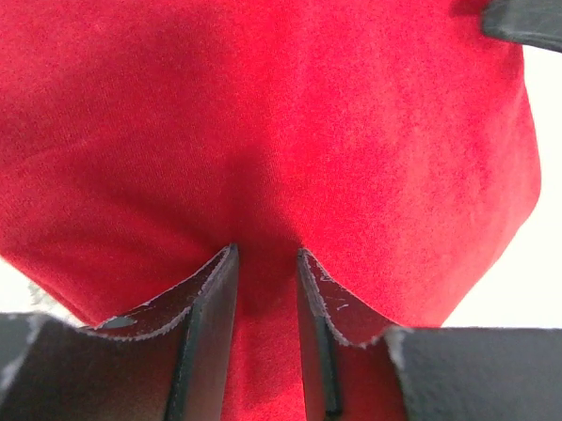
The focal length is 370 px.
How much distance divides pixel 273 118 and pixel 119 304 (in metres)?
0.085

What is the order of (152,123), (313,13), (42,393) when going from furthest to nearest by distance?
(313,13) > (152,123) > (42,393)

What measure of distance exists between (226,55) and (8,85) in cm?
6.5

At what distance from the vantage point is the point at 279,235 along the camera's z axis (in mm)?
146

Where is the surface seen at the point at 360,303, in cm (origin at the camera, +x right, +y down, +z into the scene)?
(1.9, 2.3, 9.0)

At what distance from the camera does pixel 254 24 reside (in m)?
0.129

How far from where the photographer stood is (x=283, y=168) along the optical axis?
14.0cm

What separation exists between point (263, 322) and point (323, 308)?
0.075 m

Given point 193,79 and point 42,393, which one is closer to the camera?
point 42,393

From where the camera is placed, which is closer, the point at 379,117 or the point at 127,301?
the point at 127,301

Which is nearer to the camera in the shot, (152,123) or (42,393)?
(42,393)

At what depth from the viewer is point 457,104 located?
0.184 metres

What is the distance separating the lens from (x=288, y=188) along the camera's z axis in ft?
0.465

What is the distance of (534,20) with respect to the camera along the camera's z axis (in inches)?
5.59

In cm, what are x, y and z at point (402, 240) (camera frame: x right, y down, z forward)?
(5.7, 1.4, 17.2)

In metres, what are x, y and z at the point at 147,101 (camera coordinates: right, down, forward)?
(-0.043, -0.035, 0.119)

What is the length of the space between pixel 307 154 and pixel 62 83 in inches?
3.33

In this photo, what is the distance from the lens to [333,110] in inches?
5.86

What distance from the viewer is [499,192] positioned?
0.209 meters

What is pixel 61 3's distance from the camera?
0.104m

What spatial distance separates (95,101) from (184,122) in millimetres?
28

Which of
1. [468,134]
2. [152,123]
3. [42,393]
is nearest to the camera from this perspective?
[42,393]

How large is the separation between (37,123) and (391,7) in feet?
0.477
